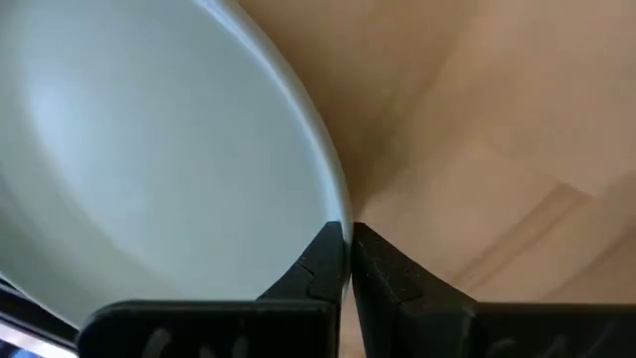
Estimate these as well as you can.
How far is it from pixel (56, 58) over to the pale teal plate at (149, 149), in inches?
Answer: About 1.7 inches.
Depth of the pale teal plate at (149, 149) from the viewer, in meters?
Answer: About 0.125 meters.
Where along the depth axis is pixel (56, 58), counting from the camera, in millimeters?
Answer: About 111 millimeters.
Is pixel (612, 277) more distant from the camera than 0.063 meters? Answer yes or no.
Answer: Yes.
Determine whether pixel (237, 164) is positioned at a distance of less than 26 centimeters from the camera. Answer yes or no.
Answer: Yes.
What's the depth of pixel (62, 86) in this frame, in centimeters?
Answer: About 11.8 centimeters.
